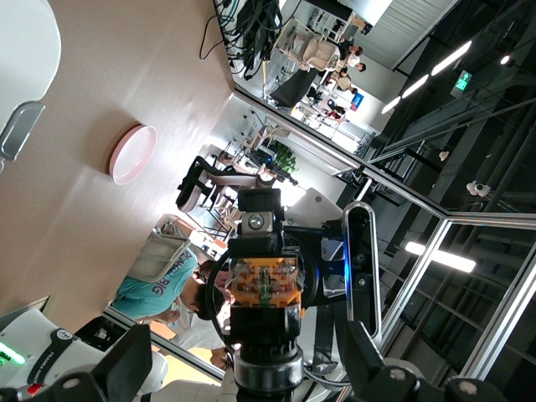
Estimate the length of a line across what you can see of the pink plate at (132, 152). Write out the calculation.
Real size ≈ 18.2 cm
Edge pixels: (115, 182), (149, 126)
Size in pixels = √((149 − 115)² + (182 − 126)²) = 66 px
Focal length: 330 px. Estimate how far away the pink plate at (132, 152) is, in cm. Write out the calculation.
Distance from the camera = focal length × real size / size in pixels = 330 × 18.2 / 66 = 91.0 cm
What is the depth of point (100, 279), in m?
1.26
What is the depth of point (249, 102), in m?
1.43
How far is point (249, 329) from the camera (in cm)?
22.5
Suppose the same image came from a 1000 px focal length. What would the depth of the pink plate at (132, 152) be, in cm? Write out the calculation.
Distance from the camera = focal length × real size / size in pixels = 1000 × 18.2 / 66 = 275.8 cm
